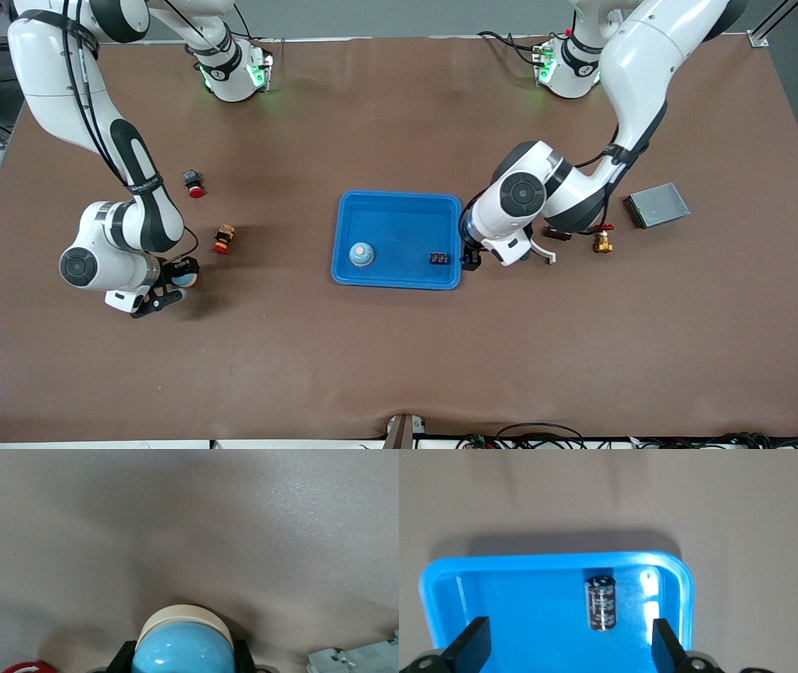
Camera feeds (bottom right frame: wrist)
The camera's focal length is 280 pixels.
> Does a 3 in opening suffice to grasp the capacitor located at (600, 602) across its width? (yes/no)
Yes.
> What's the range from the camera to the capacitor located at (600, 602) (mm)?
About 255 mm.
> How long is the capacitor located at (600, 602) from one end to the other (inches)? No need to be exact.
Looks like 2 in.
